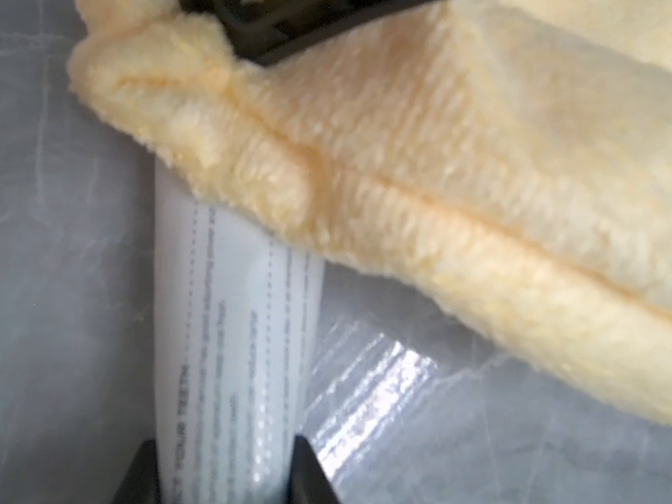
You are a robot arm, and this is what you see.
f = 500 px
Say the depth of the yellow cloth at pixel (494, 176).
82mm

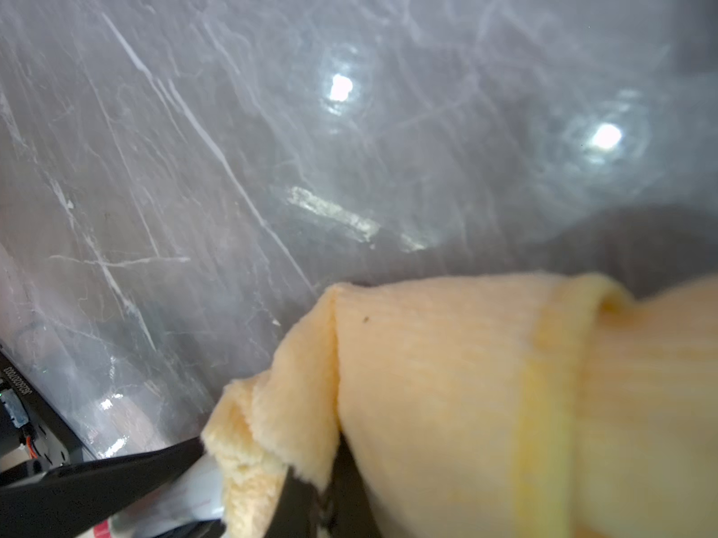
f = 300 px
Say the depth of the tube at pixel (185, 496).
111mm

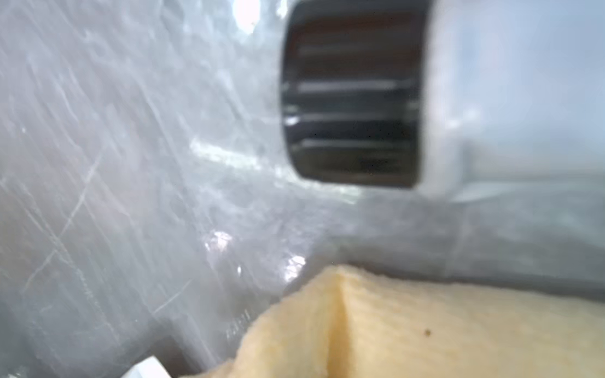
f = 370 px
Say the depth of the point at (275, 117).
85mm

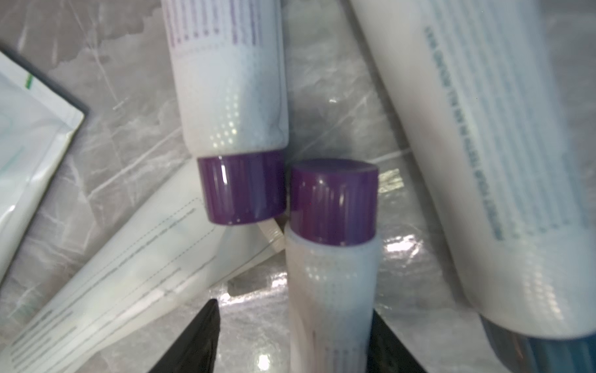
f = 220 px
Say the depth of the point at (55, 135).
86mm

